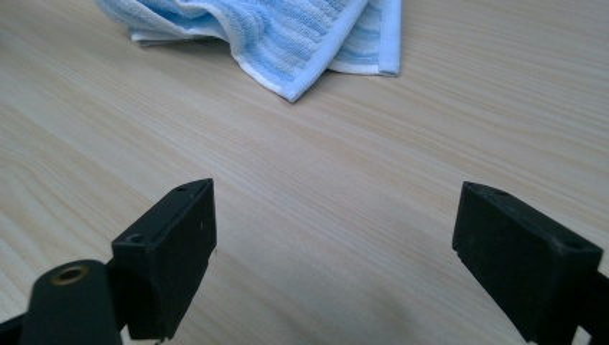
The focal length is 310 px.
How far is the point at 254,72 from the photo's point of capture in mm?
203

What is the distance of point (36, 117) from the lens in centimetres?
17.4

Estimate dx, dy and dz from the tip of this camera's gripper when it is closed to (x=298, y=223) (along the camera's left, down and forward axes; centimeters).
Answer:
(1.2, 1.7, 2.9)

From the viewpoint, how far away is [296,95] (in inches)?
7.36

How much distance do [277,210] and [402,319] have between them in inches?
2.68

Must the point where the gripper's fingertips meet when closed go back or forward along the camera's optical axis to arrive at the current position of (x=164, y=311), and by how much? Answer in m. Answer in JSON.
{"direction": "back", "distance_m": 0.046}

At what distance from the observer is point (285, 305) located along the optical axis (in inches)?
4.70

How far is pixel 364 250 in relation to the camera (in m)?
0.13

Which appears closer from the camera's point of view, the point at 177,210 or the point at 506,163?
the point at 177,210

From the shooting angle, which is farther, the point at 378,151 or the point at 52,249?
the point at 378,151

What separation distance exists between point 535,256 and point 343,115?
13.2 cm

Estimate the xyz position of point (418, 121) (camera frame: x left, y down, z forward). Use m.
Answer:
(-0.068, -0.030, 0.185)

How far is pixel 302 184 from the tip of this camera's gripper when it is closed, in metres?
0.04

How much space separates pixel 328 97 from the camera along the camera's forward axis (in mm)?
195

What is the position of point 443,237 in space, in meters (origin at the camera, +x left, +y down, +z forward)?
(-0.062, 0.029, 0.139)

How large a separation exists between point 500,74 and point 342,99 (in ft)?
0.40

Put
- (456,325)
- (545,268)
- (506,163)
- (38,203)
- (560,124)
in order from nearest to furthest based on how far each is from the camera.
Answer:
(545,268) → (456,325) → (38,203) → (506,163) → (560,124)

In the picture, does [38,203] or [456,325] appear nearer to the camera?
[456,325]

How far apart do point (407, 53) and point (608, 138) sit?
13.2 centimetres

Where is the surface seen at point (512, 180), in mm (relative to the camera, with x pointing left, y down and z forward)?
(-108, 4, 161)

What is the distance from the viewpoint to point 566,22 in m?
0.27

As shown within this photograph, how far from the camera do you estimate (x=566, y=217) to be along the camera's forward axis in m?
0.15

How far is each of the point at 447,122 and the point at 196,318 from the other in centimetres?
16.7

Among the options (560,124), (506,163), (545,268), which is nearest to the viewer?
(545,268)

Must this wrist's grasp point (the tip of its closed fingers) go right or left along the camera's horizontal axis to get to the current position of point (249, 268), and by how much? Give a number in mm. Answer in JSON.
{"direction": "left", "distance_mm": 31}

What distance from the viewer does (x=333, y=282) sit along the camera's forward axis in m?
0.13

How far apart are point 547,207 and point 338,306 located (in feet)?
0.38
